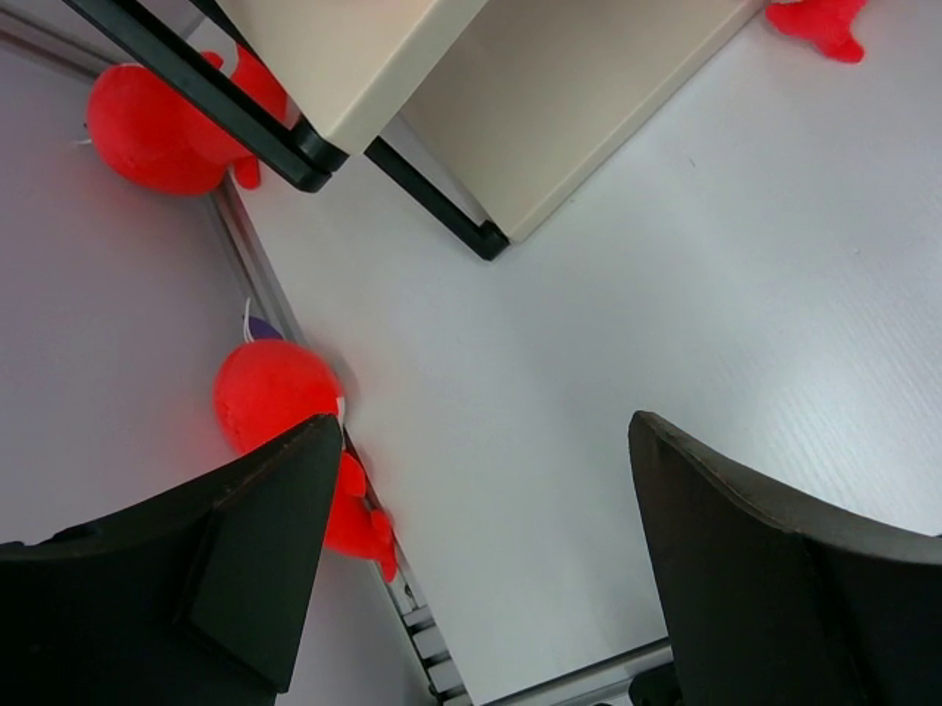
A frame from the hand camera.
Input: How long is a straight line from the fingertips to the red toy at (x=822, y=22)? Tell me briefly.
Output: Distance is 14.3 in.
